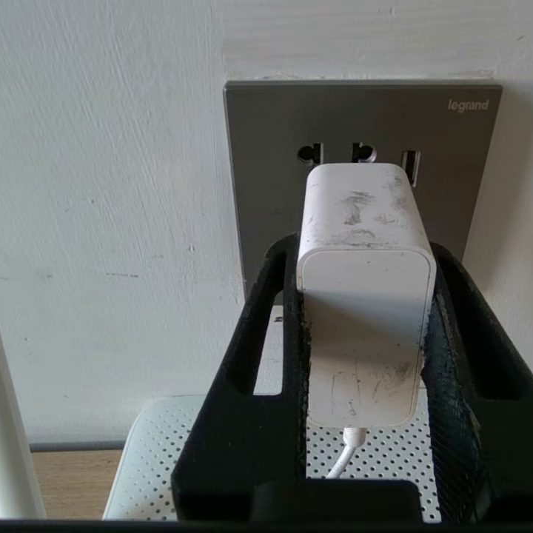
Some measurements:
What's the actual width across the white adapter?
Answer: Roughly 2.8 cm
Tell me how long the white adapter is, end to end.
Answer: Roughly 7.1 cm
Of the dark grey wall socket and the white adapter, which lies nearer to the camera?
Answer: The white adapter
